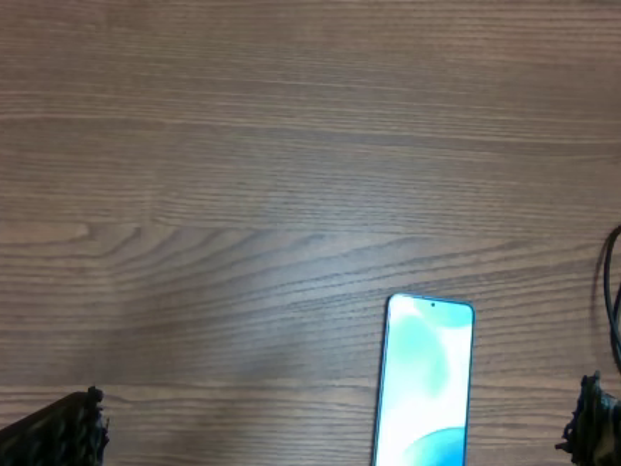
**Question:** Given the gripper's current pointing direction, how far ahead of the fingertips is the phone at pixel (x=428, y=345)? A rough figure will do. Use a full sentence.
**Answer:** Measured along the approach axis, the fingertips are short of the phone by 24 cm.

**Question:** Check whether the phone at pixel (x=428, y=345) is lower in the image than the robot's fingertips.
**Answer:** No.

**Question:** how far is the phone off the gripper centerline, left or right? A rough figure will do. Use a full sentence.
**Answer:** To line the gripper up with the phone, it needs to move 9 cm right.

